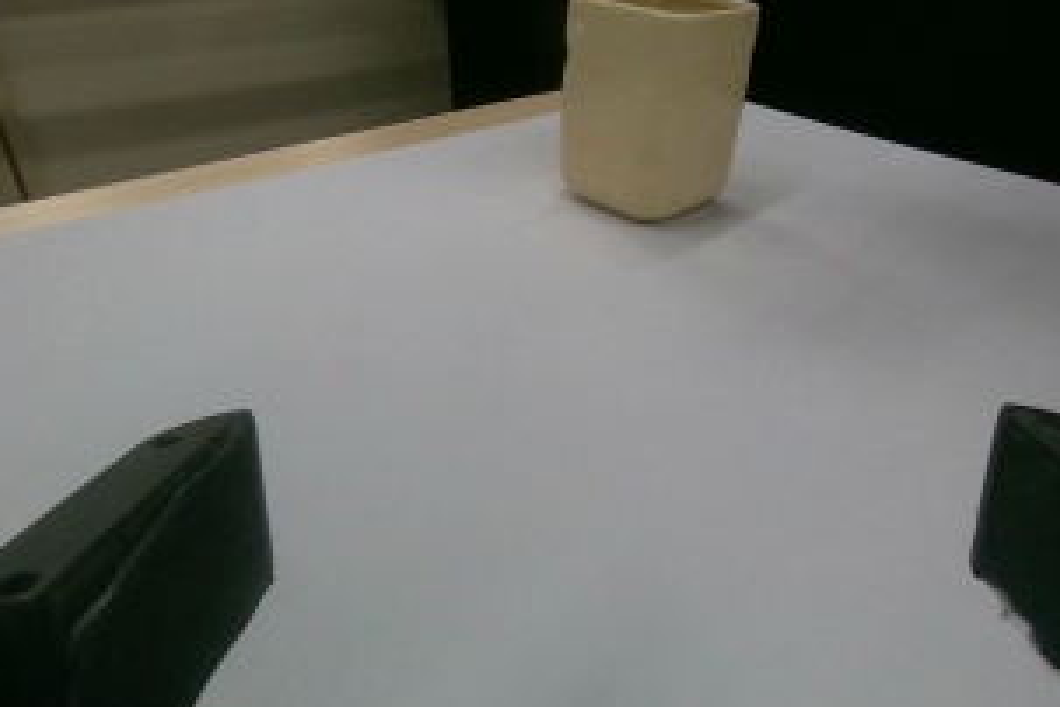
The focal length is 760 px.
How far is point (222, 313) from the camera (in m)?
0.327
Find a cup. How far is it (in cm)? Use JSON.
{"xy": [662, 40], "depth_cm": 37.0}
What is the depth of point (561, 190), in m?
0.464
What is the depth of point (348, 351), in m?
0.309
